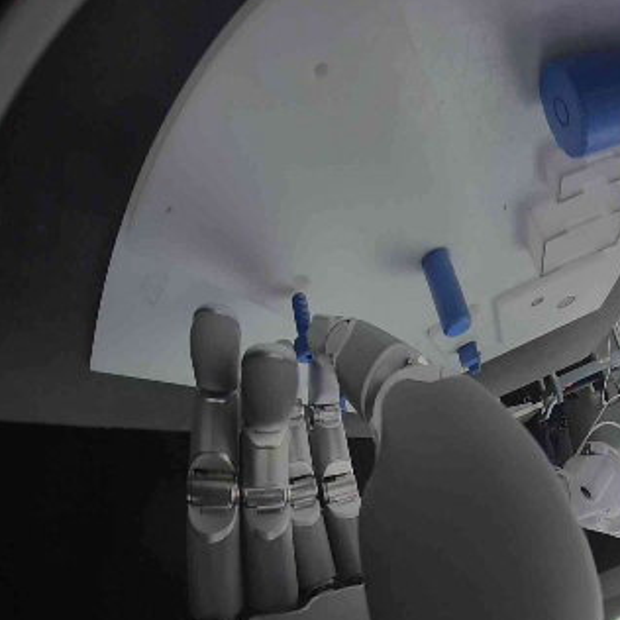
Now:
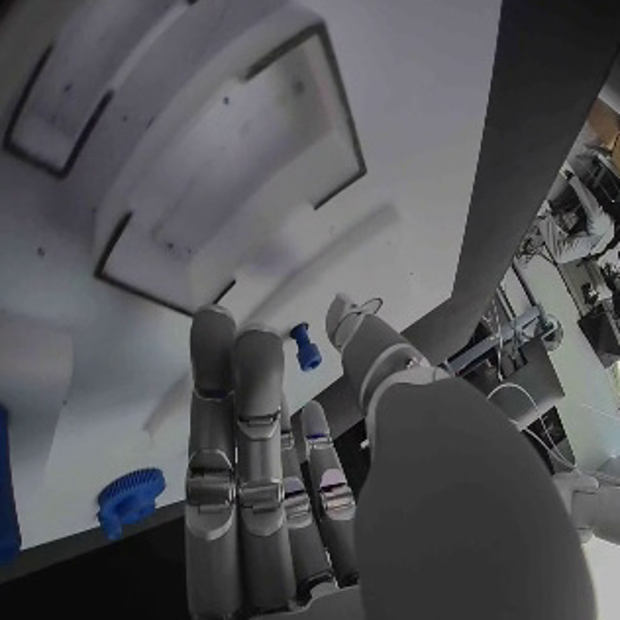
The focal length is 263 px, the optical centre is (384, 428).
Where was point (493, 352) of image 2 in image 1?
[599, 376]
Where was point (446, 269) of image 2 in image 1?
[604, 289]
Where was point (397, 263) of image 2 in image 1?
[588, 280]
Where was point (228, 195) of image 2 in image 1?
[581, 238]
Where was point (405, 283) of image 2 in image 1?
[585, 292]
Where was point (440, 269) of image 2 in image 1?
[602, 288]
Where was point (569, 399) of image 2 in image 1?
out of view
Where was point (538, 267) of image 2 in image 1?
out of view
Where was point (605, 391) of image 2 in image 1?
out of view
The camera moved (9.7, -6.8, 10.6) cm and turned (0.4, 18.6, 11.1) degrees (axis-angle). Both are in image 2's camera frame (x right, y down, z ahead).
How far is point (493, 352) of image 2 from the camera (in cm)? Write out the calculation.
Same point in image 1: (599, 376)
Lens distortion: too large to triangulate
Depth by eye: about 139.0 cm
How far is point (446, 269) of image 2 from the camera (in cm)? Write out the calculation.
Same point in image 1: (604, 289)
Lens distortion: too large to triangulate
Depth by eye: about 20.1 cm
